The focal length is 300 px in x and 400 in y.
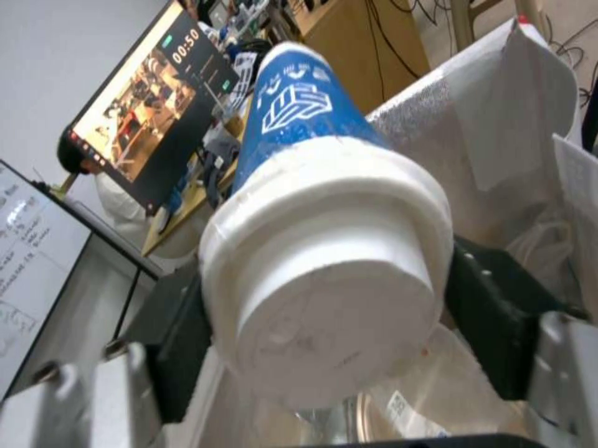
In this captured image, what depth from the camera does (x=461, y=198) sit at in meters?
0.328

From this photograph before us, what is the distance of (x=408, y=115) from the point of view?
0.302m

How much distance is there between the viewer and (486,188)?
0.313m

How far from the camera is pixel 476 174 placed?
0.313m

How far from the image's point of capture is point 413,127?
307 millimetres

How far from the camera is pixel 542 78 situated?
0.843ft

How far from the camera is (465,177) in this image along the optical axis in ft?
1.043

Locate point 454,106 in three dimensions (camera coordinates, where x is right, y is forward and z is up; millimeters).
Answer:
(149, 287, 85)

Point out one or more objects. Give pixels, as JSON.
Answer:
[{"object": "cup", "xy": [324, 249]}]

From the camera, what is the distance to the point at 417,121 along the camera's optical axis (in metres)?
0.303
